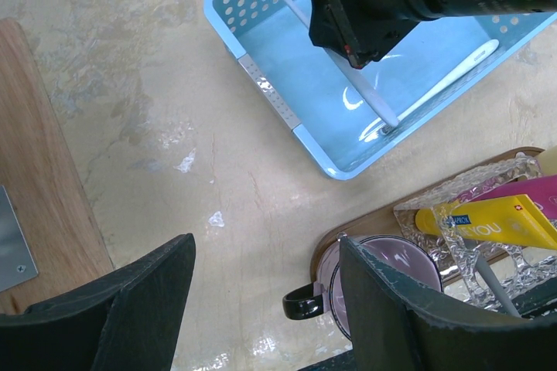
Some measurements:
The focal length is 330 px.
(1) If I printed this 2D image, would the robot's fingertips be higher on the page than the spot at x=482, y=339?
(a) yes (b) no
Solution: a
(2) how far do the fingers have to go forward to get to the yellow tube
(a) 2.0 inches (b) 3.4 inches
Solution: a
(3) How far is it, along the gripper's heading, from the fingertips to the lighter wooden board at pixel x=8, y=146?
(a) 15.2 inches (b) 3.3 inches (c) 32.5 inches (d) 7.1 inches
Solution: d
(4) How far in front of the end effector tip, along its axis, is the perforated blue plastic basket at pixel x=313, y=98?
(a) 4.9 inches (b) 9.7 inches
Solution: b
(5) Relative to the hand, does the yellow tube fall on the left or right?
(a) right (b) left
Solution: a
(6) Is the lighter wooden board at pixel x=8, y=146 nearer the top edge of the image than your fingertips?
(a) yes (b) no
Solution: a
